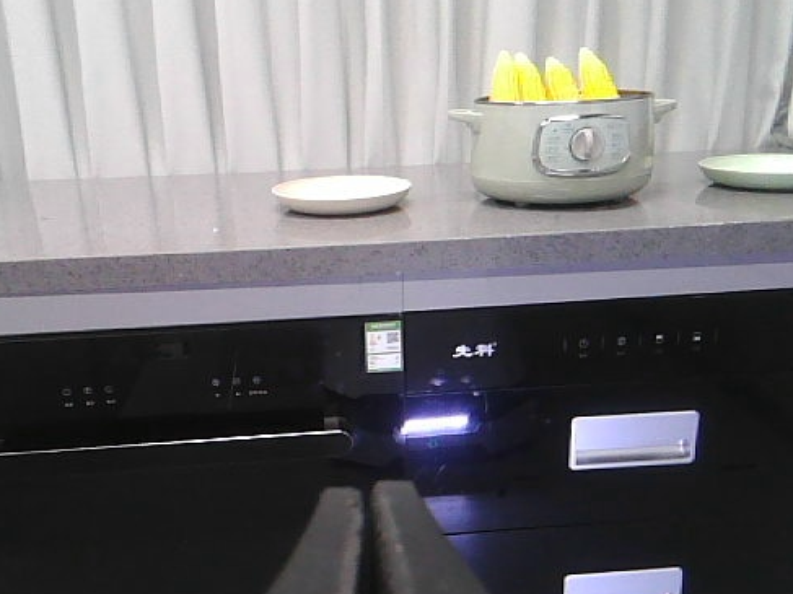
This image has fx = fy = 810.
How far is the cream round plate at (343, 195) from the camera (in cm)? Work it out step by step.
Physical span ~ 17.4 cm
Edge pixels: (276, 195), (404, 195)
Span in pixels = 404 - 276 = 128 px
Distance from the camera = focal length * physical span / span in pixels = 810 * 17.4 / 128 = 110.1 cm
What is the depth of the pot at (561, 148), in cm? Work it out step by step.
Physical span ~ 23.1 cm
Edge pixels: (471, 154), (652, 143)
Span in pixels = sqrt((652 - 471)**2 + (154 - 143)**2) = 181 px
Distance from the camera = focal length * physical span / span in pixels = 810 * 23.1 / 181 = 103.4 cm
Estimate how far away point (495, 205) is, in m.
1.11
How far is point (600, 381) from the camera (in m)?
1.02
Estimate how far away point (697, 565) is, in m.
1.13
